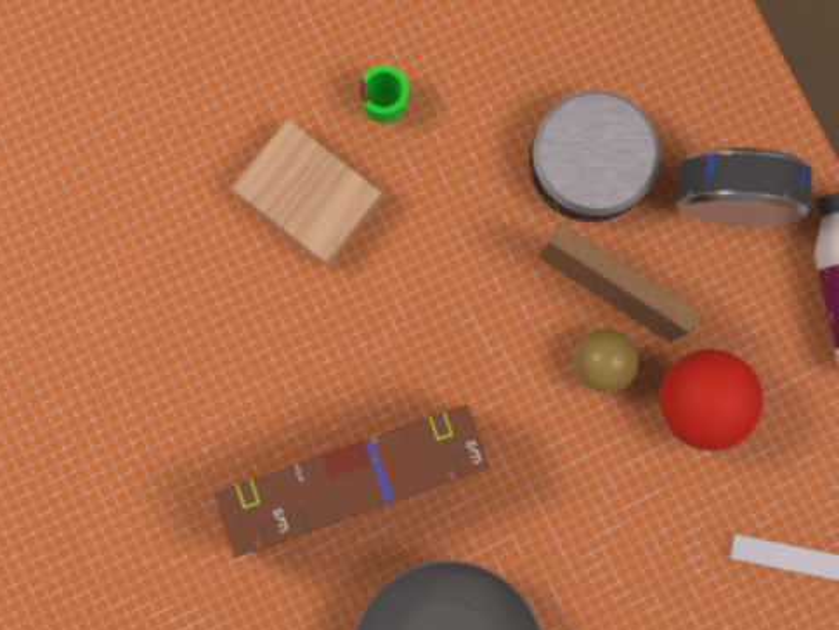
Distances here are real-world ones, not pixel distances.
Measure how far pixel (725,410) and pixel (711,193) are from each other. 138 mm
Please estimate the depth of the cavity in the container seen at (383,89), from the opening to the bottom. 28 mm
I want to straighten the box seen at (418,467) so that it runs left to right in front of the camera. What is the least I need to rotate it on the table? 19°
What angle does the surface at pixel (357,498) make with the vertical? 90°
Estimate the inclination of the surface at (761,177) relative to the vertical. 90°
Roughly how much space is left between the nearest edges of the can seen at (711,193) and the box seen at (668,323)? 58 mm
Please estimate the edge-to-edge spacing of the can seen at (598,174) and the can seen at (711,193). 14 mm
